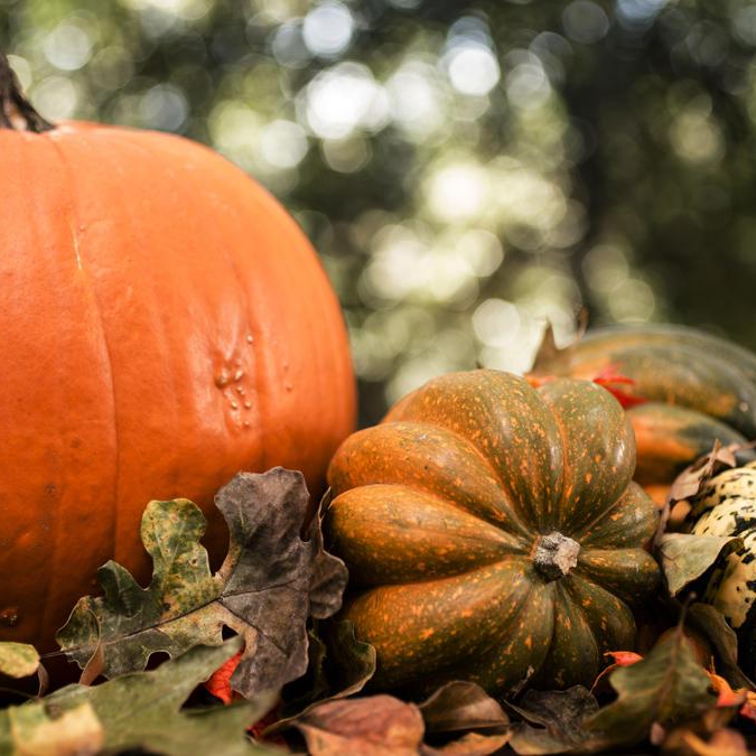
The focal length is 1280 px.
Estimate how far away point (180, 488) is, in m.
0.560
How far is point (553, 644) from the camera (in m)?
0.497
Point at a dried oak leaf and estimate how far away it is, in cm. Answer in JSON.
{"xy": [223, 597], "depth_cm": 50.9}
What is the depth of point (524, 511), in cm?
51.0
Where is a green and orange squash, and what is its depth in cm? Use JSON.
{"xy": [491, 531], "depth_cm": 49.7}
